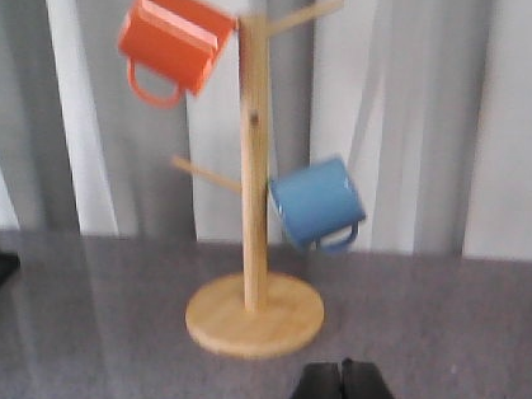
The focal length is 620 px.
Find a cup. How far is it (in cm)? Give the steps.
Pixel: (318, 202)
Opposite edges: (283, 224), (356, 196)
Size in pixels = sqrt((356 - 283)^2 + (224 - 196)^2) = 78 px
Actual size: about 6.7 cm
Distance from the camera = focal length * actual size / size in pixels = 620 * 6.7 / 78 = 53.3 cm
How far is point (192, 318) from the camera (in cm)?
58.4
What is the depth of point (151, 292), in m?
0.63
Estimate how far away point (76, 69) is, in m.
0.62
